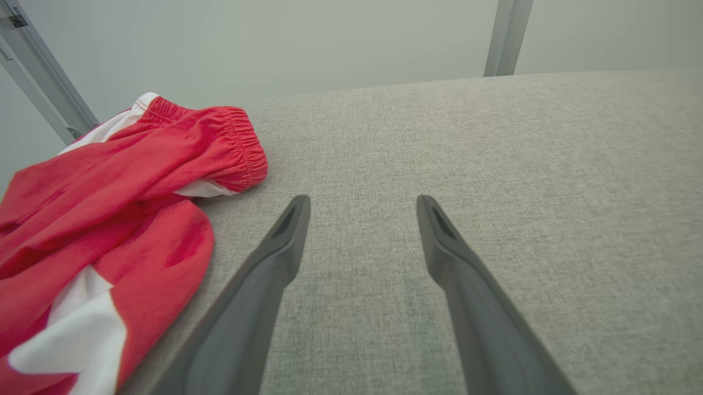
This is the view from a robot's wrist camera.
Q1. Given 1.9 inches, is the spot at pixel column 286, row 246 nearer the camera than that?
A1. Nope

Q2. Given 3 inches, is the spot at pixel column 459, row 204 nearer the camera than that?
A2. Nope

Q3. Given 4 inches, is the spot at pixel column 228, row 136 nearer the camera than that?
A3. Nope

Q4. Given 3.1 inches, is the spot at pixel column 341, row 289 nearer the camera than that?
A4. Nope

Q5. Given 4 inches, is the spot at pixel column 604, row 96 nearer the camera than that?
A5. Nope

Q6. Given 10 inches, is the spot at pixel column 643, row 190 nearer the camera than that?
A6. Yep

